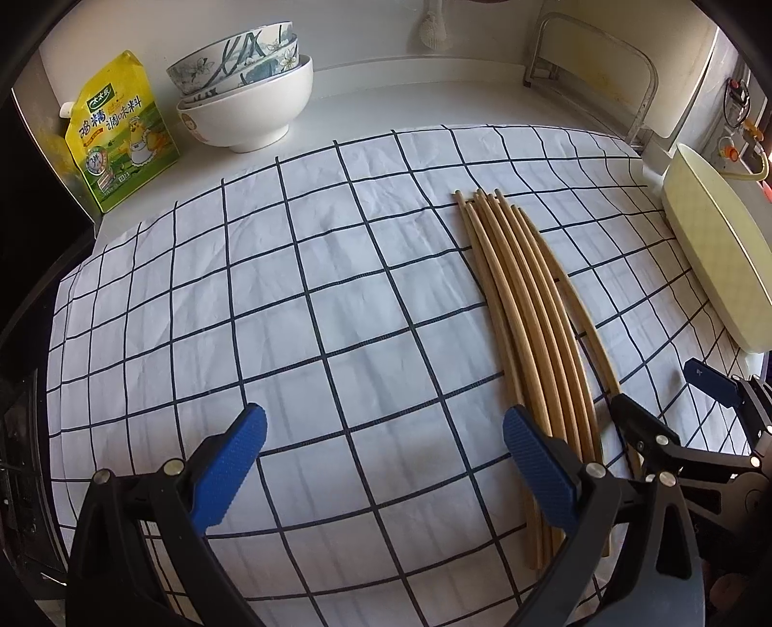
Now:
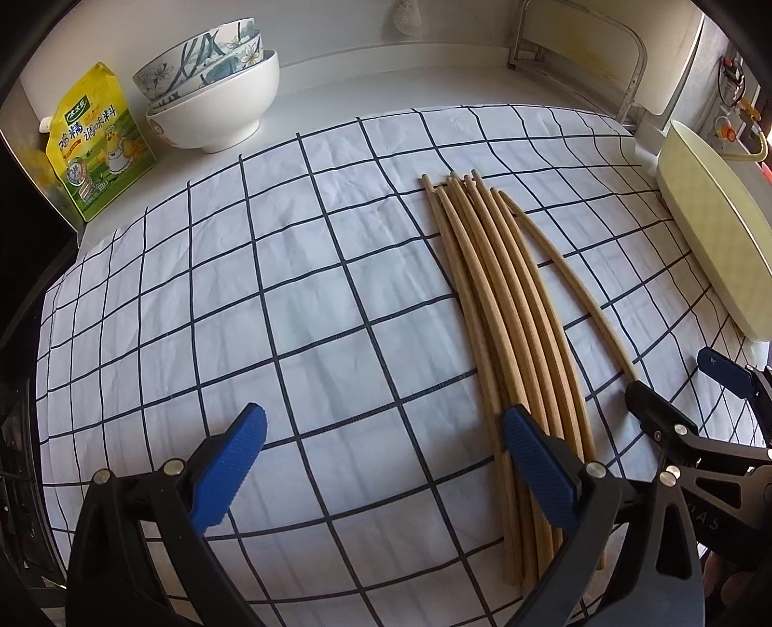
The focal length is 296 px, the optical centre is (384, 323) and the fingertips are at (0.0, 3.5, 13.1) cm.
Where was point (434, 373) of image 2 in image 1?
[472, 373]
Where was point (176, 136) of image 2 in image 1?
[208, 132]
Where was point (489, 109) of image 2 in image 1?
[512, 129]
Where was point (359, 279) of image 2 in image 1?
[402, 285]
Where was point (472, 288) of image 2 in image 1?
[499, 298]
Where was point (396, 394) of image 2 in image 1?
[440, 391]
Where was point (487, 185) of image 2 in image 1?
[509, 203]
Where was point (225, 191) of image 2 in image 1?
[262, 192]
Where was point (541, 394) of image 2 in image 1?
[559, 396]
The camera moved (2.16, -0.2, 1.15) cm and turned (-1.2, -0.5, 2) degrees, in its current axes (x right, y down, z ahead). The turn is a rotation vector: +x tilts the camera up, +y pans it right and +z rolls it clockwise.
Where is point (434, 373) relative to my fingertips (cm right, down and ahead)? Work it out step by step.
Match in image 1: (472, 373)
Lens distortion: small
With the camera's turn undone = (472, 373) rotated by (1.2, 0.5, -2) degrees = (476, 364)
Parallax in x = 476 − 434 = 42 px
Pixels from centre = 476 − 384 = 92 px
Depth = (focal length × move right − pixels from centre × move ahead) ÷ parallax = (296 × 2.16 − 92 × 1.15) ÷ 42 = (639.36 − 105.8) ÷ 42 = 533.56 ÷ 42 = 12.7 cm
Right of the camera = (x − centre x) × depth ÷ focal length = (434 − 384) × 12.7 ÷ 296 = 2.1 cm
Down from the camera = (y − centre y) × depth ÷ focal length = (373 − 323) × 12.7 ÷ 296 = 2.1 cm
From the fingertips = (right, down, depth) − fingertips = (2.1, 2.1, 12.7) − (0.0, 3.5, 13.1) = (2.1, -1.4, -0.4) cm
Is that point where the fingertips would close? maybe
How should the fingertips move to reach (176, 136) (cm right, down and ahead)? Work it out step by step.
Match in image 1: (208, 132)
Lens distortion: too large to triangulate
Depth ≈ 15.4 cm
Right of the camera ≈ -16.5 cm
Down from the camera ≈ -14.8 cm
From the fingertips = (right, down, depth) − fingertips = (-16.5, -14.8, 15.4) − (0.0, 3.5, 13.1) = (-16.5, -18.3, 2.3) cm
Is that point where the fingertips would close? no
